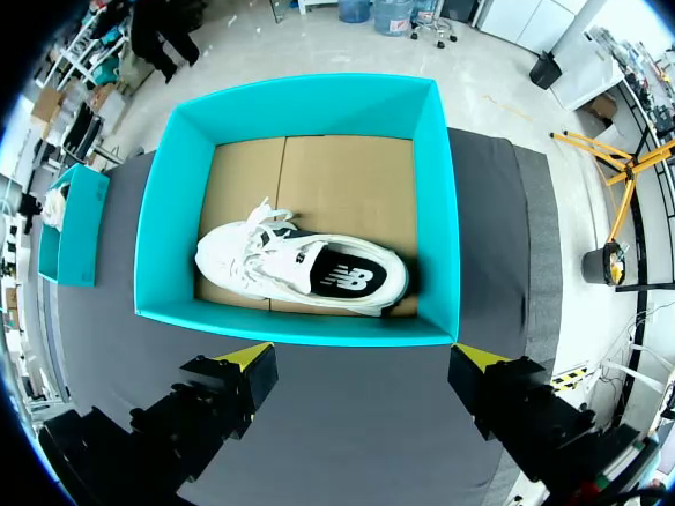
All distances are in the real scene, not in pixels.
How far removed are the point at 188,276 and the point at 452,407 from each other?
1.557 ft

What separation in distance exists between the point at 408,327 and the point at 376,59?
1.781 meters

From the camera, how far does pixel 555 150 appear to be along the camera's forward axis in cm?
107.1

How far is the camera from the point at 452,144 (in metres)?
0.354

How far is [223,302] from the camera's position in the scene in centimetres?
34.8

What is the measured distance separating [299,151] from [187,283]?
27.8 cm

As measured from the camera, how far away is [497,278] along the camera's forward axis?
0.321 meters

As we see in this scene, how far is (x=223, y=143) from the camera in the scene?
1.248 feet

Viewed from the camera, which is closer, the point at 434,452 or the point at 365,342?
the point at 365,342

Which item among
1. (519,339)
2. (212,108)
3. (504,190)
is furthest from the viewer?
(504,190)

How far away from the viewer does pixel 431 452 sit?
0.954 ft

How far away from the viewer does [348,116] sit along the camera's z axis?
31.2 cm

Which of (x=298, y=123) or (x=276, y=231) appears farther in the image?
(x=298, y=123)

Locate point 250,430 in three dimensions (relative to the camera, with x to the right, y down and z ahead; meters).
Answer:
(-0.164, 0.307, 0.324)

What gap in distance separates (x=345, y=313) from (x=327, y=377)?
0.340ft

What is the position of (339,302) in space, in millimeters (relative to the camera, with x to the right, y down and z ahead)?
(1, 49, 241)

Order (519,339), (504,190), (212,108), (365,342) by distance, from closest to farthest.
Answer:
(365,342) < (212,108) < (519,339) < (504,190)

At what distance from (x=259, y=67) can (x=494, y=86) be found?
5.704 ft

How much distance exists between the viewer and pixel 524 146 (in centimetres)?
110.0

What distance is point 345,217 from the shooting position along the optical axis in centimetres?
34.8

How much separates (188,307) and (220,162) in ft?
0.835

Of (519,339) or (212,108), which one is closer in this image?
(212,108)

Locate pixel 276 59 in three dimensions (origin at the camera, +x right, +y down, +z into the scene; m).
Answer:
(-0.504, -1.447, 1.358)
